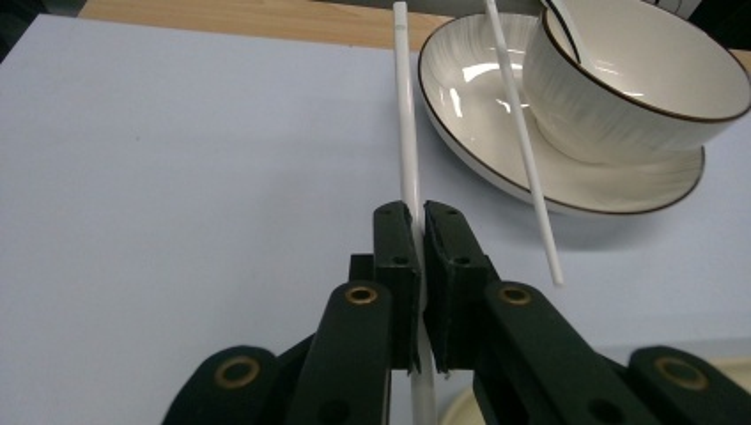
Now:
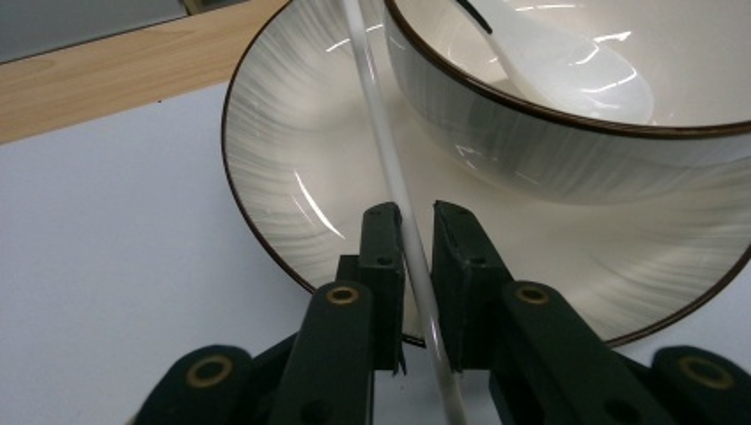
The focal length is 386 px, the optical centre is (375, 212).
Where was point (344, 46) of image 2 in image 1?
[477, 56]
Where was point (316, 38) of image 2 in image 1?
[464, 45]
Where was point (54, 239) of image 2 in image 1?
[280, 97]
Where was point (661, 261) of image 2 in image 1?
[628, 204]
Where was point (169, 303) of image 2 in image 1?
[350, 150]
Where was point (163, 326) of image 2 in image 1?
[346, 160]
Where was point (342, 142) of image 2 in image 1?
[465, 105]
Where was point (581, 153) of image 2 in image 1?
[613, 116]
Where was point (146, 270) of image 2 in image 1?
[337, 130]
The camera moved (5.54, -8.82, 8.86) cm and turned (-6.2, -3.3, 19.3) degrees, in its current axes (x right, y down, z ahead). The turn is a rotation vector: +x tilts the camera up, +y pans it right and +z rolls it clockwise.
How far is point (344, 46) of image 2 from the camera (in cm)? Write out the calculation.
Match in image 1: (477, 56)
Lens distortion: small
Without the rotation = (477, 56) rotated by (6.2, 3.3, -19.3) degrees = (438, -28)
Disparity in x = 438 - 344 = 94 px
Pixels from centre = 438 - 375 = 63 px
Depth = (focal length · move right - pixels from centre · move ahead) / disparity = (386 · 5.54 - 63 · 8.86) / 94 = (2138.44 - 558.18) / 94 = 1580.26 / 94 = 16.8 cm
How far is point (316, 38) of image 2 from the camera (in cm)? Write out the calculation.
Match in image 1: (464, 45)
Lens distortion: small
Without the rotation = (464, 45) rotated by (6.2, 3.3, -19.3) degrees = (421, -35)
Disparity in x = 421 - 316 = 105 px
Pixels from centre = 421 - 375 = 46 px
Depth = (focal length · move right - pixels from centre · move ahead) / disparity = (386 · 5.54 - 46 · 8.86) / 105 = (2138.44 - 407.56) / 105 = 1730.88 / 105 = 16.5 cm
